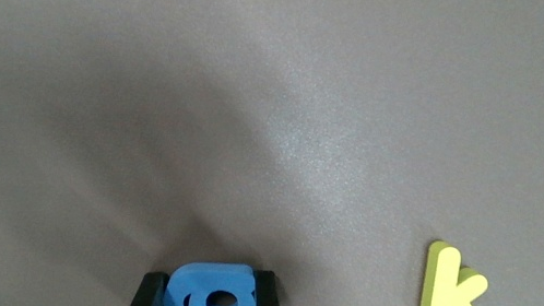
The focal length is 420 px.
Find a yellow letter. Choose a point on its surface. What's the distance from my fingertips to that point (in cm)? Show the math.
Where the fingertips would meet: pixel (209, 295), depth: about 16.4 cm
Yellow letter: pixel (451, 286), depth: about 15.6 cm
Forward = object depth - fingertip depth = 15.6 - 16.4 = -0.8 cm
Right of the fingertips: about 9.1 cm
Down from the fingertips: about -0.6 cm
Distance = sqrt(forward^2 + right^2 + down^2) = sqrt((-0.8)^2 + 9.1^2 + (-0.6)^2) = 9.2 cm
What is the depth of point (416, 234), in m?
0.158
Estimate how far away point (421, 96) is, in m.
0.154
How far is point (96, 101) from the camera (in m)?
0.148
